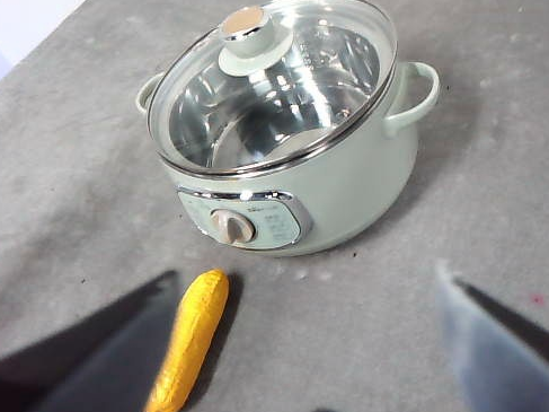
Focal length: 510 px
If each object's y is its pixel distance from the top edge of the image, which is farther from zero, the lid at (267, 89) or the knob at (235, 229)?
the knob
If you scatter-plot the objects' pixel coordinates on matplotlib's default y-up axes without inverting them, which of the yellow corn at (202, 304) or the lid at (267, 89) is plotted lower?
the lid
